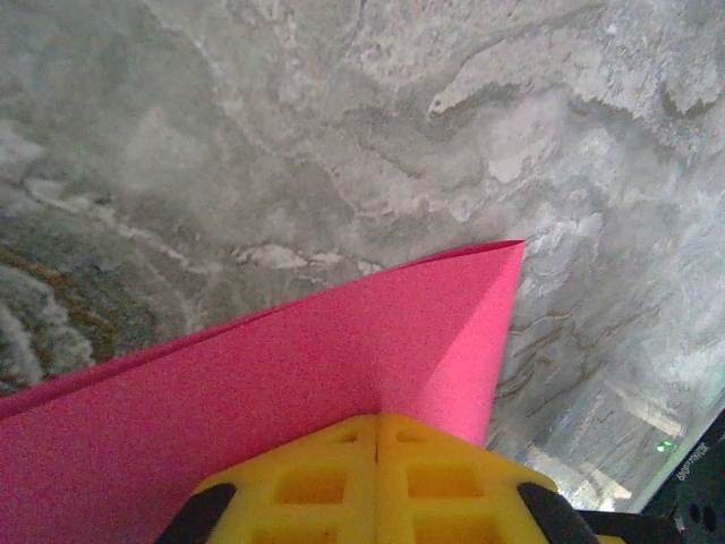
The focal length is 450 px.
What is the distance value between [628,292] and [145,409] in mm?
151

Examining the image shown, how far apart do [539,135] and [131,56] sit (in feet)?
0.246

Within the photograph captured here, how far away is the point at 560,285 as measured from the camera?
0.120 metres

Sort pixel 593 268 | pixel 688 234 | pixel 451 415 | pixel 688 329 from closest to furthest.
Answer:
pixel 451 415, pixel 593 268, pixel 688 234, pixel 688 329

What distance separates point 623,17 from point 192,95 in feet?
0.302

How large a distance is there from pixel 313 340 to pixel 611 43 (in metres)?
0.088

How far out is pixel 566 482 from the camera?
7.48 inches

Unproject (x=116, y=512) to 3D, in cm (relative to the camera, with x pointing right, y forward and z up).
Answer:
(-3.6, 6.2, -3.4)

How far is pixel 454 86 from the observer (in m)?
0.073

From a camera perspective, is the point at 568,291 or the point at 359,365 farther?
the point at 568,291

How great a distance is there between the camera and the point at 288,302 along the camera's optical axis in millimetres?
69

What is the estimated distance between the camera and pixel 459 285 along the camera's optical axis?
9.0cm

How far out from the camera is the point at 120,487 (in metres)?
0.061

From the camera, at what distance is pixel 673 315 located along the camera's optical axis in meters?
0.193

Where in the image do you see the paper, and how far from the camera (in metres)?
(317,363), 0.075 metres

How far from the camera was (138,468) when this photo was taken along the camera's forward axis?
0.204 feet

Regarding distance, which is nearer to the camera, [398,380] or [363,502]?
[363,502]

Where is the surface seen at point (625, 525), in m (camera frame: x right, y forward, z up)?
(0.069, 0.117, -0.067)
